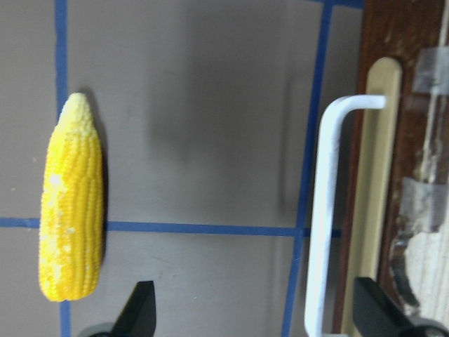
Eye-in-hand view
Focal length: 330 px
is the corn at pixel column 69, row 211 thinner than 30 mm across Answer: no
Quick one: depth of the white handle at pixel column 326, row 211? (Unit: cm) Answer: 19 cm or so.
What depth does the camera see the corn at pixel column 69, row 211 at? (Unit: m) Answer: About 0.27 m.
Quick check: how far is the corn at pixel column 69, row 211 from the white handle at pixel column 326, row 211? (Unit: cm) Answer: About 21 cm, straight-line.
